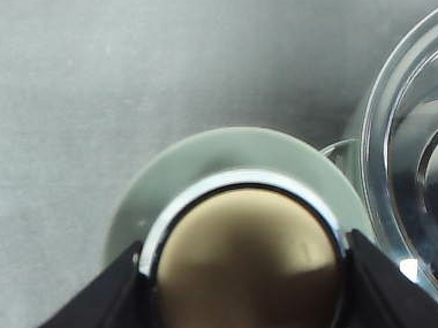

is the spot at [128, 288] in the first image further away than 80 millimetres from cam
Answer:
yes
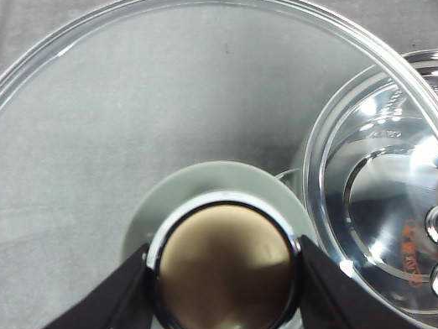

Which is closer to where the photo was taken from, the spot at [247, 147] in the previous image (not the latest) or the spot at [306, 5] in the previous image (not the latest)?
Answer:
the spot at [247, 147] in the previous image (not the latest)
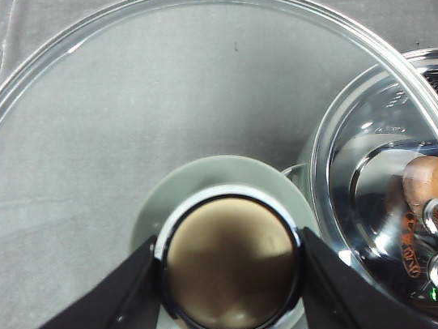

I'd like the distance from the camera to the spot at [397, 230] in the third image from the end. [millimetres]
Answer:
292 millimetres
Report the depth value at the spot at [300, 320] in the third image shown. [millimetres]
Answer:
295 millimetres
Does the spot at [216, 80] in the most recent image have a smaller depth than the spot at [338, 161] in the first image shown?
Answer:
no
